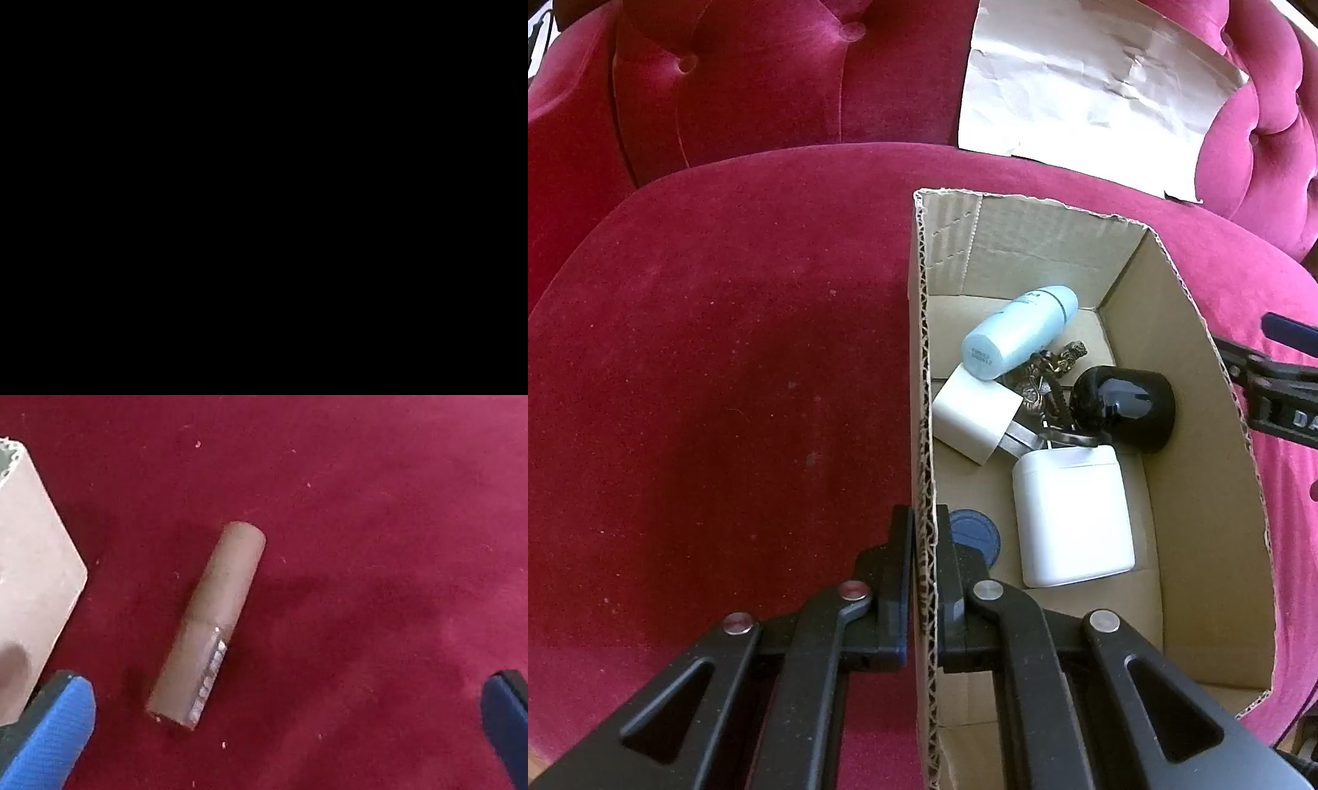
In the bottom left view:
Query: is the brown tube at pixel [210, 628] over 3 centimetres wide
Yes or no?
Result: No
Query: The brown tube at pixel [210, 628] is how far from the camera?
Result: About 14.7 centimetres
